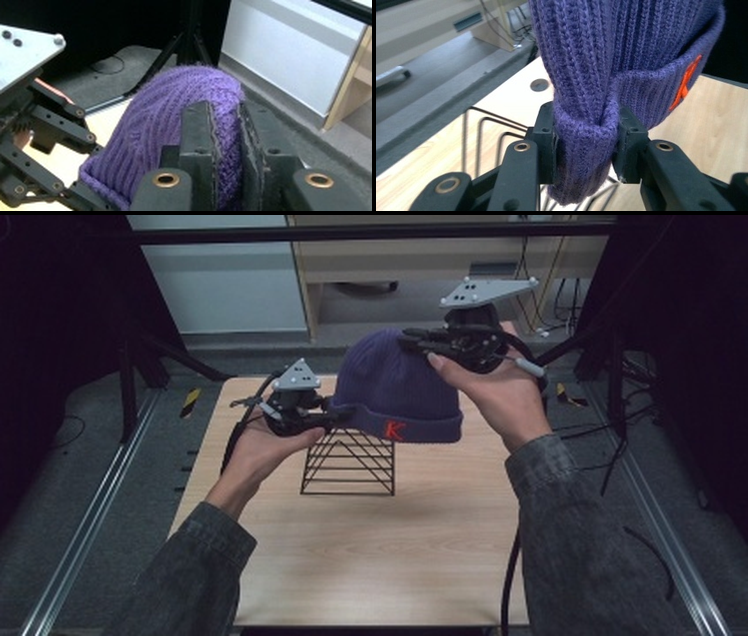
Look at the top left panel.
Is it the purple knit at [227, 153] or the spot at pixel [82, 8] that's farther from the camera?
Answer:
the spot at pixel [82, 8]
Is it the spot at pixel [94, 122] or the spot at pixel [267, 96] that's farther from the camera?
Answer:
the spot at pixel [267, 96]
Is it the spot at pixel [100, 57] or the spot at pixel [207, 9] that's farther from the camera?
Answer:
the spot at pixel [100, 57]
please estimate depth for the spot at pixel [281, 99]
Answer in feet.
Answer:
5.6 ft
